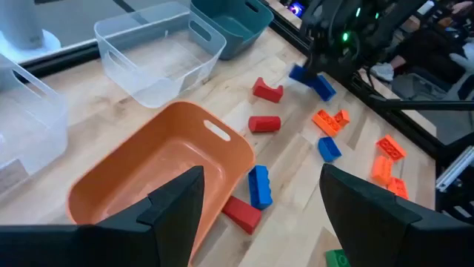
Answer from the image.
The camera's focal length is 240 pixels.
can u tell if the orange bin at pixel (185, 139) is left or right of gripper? left
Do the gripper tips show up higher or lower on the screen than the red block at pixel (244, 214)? higher
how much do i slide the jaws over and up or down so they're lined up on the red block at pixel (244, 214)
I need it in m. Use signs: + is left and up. (0.003, -0.172)
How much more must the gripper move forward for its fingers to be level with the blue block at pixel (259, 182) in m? 0.231
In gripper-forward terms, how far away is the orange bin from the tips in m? 0.267
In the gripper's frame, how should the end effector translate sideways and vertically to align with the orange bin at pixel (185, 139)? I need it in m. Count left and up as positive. (0.098, -0.083)
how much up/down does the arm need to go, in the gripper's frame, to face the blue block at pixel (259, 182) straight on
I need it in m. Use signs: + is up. -0.140
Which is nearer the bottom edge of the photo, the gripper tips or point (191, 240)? point (191, 240)
